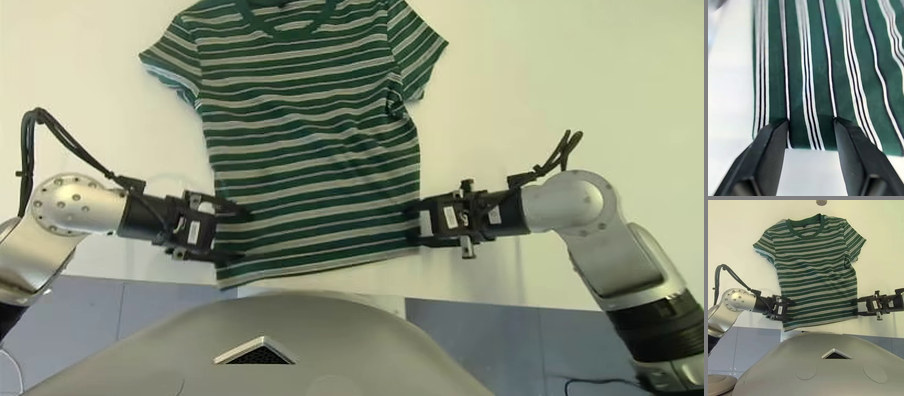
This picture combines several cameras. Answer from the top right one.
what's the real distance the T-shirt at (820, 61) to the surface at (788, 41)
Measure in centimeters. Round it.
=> 4 centimeters.
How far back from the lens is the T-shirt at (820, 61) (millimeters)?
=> 117 millimeters.
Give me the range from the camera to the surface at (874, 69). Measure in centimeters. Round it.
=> 11 centimeters.
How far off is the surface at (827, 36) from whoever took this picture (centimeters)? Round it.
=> 12 centimeters.
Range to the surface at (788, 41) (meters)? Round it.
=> 0.13 meters.
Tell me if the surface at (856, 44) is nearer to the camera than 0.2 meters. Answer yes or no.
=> Yes.
